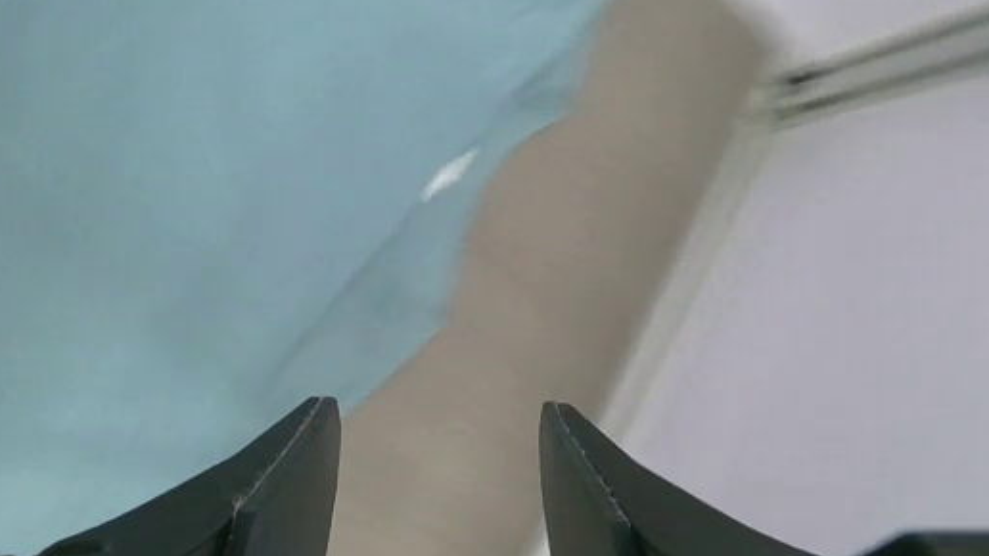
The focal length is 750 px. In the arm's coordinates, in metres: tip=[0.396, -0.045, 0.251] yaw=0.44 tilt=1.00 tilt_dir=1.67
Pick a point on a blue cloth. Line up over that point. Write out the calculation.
Blue cloth: pixel (150, 106)
Where the gripper would land: (215, 383)
Offset right in the image ~ -0.033 m
Offset up in the image ~ 0.128 m
Image right, in the arm's axes = (cos(yaw), sin(yaw)) = (cos(0.44), sin(0.44)) = (0.905, 0.426)
Image up, in the arm's axes = (-sin(yaw), cos(yaw)) = (-0.426, 0.905)
Move = offset right * image right + offset up * image up = -0.033 * (0.905, 0.426) + 0.128 * (-0.426, 0.905) = (-0.084, 0.102) m
Target = tip + move = (0.396, -0.045) + (-0.084, 0.102) = (0.312, 0.057) m
Length of the move = sqrt((-0.084)**2 + 0.102**2) = 0.132 m
Lined up already (within 0.02 m)? 0.132 >= 0.02, so no
